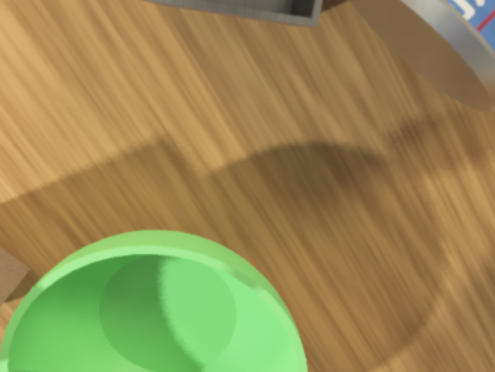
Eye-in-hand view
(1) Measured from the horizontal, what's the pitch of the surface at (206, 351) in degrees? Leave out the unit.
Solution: 0
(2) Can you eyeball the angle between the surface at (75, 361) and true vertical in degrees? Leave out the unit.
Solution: 36
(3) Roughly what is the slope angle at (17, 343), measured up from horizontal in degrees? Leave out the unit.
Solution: 85
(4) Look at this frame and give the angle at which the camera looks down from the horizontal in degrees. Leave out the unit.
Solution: 72
